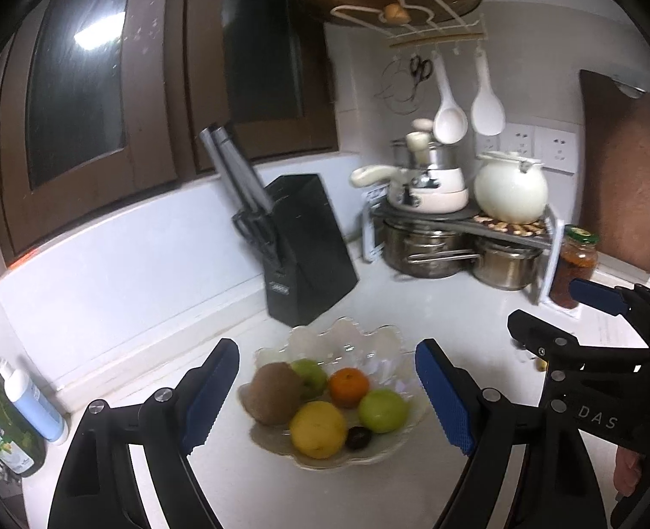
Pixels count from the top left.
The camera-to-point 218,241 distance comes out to 15.7 inches.
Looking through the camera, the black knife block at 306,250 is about 15.0 inches away.
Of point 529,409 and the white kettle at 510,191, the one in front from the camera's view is point 529,409.
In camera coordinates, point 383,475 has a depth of 7.5 inches.
